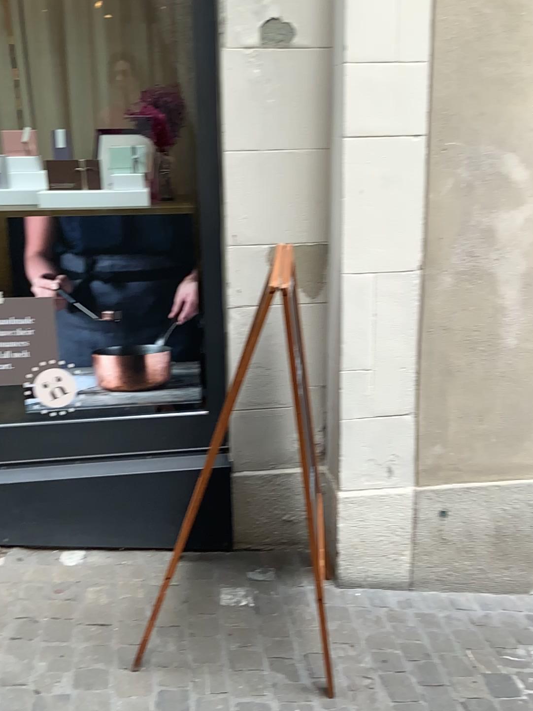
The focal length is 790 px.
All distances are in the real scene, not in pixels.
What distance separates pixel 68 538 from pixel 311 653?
0.95 metres

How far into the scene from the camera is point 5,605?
238 centimetres

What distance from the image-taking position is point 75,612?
7.81ft

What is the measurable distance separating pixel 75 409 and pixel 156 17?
1497 mm

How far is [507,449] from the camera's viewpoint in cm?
266

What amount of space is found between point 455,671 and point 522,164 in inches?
60.6

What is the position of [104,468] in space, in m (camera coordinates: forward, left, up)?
(2.73, 0.56, -0.39)

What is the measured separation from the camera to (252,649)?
7.57ft

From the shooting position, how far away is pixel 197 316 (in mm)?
2655

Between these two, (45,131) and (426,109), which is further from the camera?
(45,131)

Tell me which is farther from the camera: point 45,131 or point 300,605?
point 45,131

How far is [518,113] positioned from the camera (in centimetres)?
238

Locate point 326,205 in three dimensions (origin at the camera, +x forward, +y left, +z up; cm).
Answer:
(257, -20, 49)

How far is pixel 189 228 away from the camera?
2.59m

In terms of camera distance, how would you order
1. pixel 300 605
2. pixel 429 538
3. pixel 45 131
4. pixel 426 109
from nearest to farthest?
pixel 426 109 < pixel 300 605 < pixel 429 538 < pixel 45 131

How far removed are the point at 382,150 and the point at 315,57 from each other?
355mm

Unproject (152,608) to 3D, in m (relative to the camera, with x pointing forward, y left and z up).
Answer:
(2.35, 0.34, -0.76)

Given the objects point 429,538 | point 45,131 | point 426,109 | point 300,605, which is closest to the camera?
point 426,109

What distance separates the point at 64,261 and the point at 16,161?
55 cm

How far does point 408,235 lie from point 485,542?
3.67 ft

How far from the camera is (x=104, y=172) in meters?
2.92

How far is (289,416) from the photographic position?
271 centimetres
